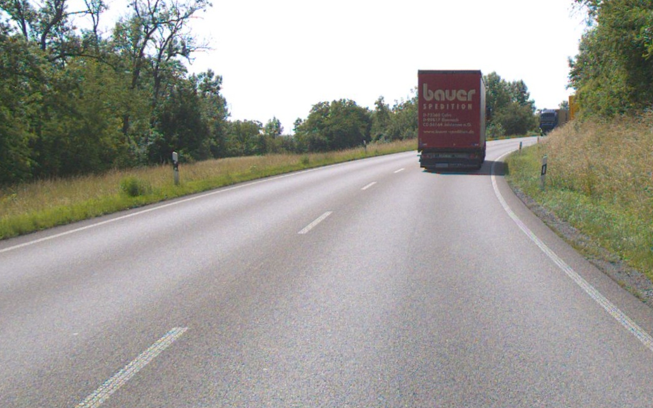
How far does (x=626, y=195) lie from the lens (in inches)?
895

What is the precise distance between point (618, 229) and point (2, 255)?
8725 millimetres

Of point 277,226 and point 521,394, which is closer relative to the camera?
point 521,394

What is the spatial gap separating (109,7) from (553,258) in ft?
234

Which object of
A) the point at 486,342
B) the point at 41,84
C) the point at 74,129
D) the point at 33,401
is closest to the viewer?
the point at 33,401

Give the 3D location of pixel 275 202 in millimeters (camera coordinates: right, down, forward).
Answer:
(-1127, -46, 22955)

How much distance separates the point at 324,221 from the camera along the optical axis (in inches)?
697

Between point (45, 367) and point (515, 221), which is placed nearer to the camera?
point (45, 367)

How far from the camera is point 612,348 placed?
24.3 ft

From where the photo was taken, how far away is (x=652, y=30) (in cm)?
3033

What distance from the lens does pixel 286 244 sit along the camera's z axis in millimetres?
14233

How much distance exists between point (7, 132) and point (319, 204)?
45.7 metres

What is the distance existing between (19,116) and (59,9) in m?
16.4

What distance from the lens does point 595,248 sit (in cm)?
1372

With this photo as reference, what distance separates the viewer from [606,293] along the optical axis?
392 inches

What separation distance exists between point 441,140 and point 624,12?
28.8 feet

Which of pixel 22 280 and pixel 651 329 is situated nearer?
pixel 651 329

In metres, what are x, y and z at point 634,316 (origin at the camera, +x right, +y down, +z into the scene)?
(2.65, 0.93, 8.69)

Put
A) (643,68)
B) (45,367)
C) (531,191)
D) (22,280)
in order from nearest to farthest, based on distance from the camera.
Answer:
(45,367)
(22,280)
(531,191)
(643,68)

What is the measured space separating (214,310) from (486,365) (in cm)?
298

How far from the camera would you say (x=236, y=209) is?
2090 centimetres

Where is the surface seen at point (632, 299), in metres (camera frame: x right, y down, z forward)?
(2.91, 0.87, 9.61)

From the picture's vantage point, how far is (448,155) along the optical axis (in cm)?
4049
